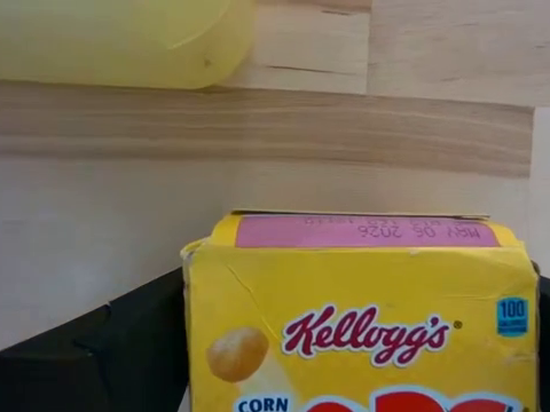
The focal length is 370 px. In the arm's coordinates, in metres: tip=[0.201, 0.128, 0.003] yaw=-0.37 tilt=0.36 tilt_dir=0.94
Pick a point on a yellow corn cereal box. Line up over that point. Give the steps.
Yellow corn cereal box: at (360, 315)
Where the gripper would land: (351, 274)
Error right in the picture ≈ -0.005 m (measured parallel to the ground, though from here the point appears right of the landing spot)
Error up in the picture ≈ -0.002 m
Picture right, in the arm's axes = (cos(yaw), sin(yaw)) = (cos(-0.37), sin(-0.37)) = (0.932, -0.362)
Picture up, in the arm's axes = (-sin(yaw), cos(yaw)) = (0.362, 0.932)
Move = error right × picture right + error up × picture up = -0.005 × (0.932, -0.362) + (-0.002) × (0.362, 0.932) = (-0.005, 0.000) m
Goal = tip + move = (0.201, 0.128) + (-0.005, 0.000) = (0.196, 0.128) m
Distance to move = √((-0.005)² + 0.000²) = 0.005 m
Lined up before the move (within 0.02 m)? 0.005 < 0.02, so yes
